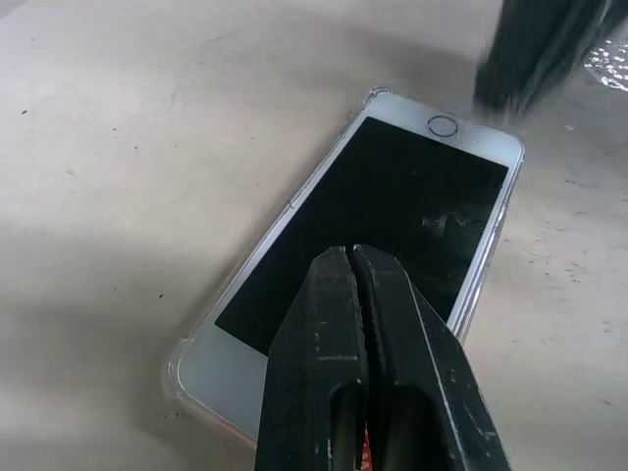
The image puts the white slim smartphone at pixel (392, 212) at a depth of twelve centimetres.
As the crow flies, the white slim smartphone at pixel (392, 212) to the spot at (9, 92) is fifteen centimetres.
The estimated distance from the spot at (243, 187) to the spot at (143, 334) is six centimetres.
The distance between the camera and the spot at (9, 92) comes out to fifteen centimetres.
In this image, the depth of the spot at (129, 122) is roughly fourteen centimetres.
